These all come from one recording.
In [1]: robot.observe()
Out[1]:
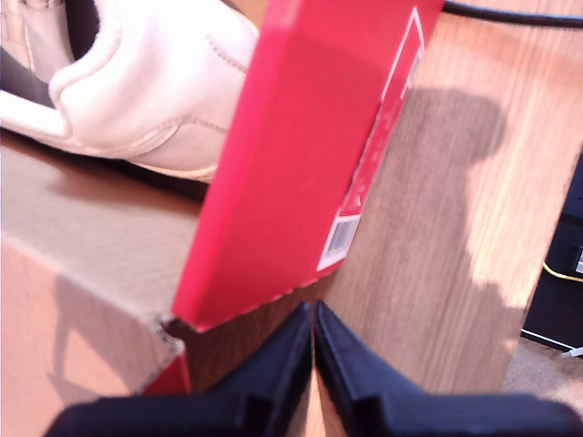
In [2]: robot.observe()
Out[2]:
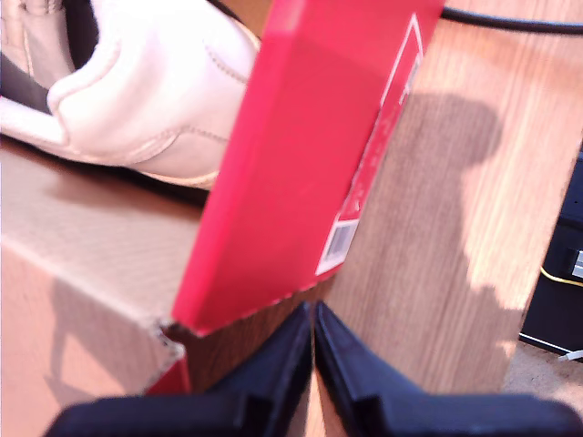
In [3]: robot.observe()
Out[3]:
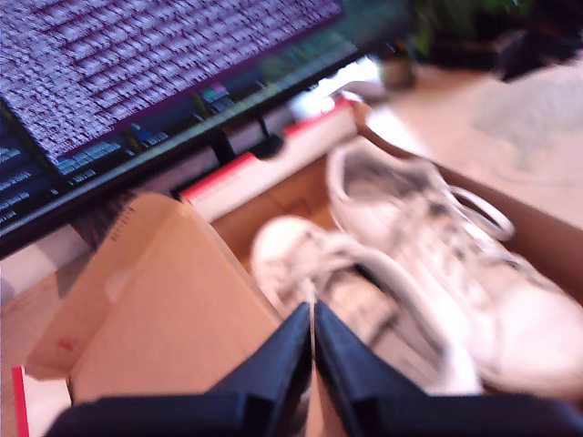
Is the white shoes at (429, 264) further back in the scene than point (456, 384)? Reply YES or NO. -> YES
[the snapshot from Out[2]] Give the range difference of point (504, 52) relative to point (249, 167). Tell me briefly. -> The gap is 9.1 cm.
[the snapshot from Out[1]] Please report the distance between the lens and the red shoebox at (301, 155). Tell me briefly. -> Approximately 8.9 cm.
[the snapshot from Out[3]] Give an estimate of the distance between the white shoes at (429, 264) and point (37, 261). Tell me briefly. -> About 48.8 cm.
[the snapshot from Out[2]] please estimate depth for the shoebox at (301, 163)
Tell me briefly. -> About 9.0 cm.
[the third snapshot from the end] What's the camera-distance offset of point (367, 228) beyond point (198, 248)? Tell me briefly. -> It's 10.6 cm deeper.
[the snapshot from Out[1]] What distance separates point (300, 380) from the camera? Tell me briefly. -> 10.1 cm or so.
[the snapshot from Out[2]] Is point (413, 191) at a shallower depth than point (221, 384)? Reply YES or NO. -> NO
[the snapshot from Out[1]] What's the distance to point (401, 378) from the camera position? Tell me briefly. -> Its depth is about 8.5 cm.
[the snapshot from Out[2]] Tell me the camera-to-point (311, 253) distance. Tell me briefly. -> Point (311, 253) sits about 12.1 cm away.
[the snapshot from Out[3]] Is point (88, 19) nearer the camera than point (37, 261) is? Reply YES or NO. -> YES
